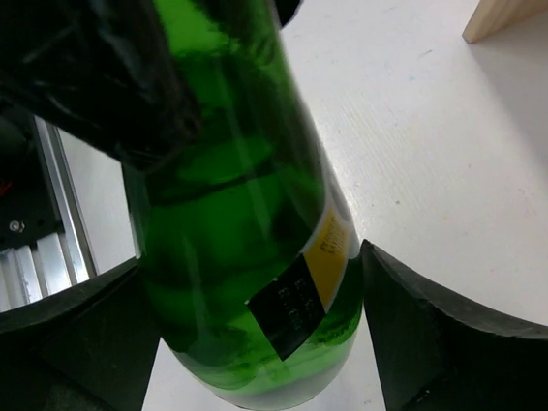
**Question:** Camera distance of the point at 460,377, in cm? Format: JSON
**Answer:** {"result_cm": 6.1}

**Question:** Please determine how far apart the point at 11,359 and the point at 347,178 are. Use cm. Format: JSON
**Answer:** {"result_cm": 32.1}

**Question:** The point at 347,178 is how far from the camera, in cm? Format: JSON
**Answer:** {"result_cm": 35.7}

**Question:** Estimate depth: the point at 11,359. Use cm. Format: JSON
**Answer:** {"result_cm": 5.9}

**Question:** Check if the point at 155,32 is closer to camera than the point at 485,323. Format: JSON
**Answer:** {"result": true}

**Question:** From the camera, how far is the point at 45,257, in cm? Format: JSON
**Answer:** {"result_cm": 36.5}

